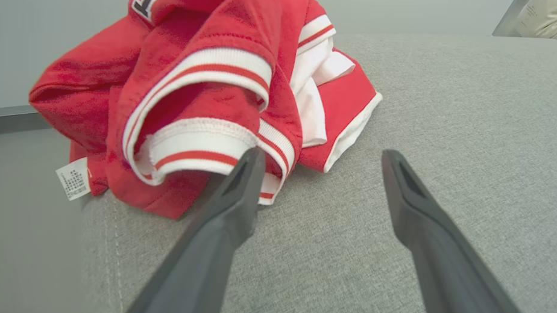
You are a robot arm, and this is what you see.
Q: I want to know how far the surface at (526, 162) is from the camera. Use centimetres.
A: 25.1 cm
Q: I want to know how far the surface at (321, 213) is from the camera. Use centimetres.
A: 20.3 cm
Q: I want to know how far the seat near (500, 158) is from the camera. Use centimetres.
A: 25.0 cm
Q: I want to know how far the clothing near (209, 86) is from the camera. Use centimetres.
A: 13.3 cm
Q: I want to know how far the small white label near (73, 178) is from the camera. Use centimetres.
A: 21.2 cm
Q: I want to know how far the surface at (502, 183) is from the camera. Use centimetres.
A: 22.8 cm
